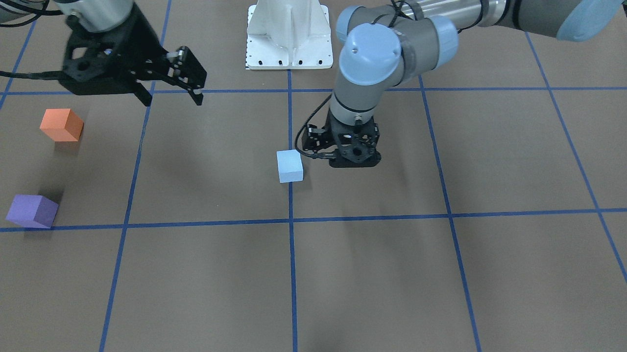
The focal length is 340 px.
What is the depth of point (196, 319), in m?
0.733
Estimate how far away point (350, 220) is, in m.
0.842
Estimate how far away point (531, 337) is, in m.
0.749
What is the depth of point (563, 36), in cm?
66.2
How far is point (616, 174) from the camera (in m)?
0.930
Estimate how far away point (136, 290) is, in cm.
75.2
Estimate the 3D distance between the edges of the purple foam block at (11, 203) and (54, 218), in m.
0.085
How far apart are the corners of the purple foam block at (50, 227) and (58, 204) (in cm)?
5.6
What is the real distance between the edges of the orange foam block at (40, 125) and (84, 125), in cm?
9.1
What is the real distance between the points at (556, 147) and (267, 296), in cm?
89.2
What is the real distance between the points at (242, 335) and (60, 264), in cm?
44.8
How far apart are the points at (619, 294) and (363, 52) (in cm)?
86.3
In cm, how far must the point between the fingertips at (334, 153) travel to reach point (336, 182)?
16.0
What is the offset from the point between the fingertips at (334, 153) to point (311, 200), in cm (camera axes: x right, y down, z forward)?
-5.1, 11.0, 12.0
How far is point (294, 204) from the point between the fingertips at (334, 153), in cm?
19.0
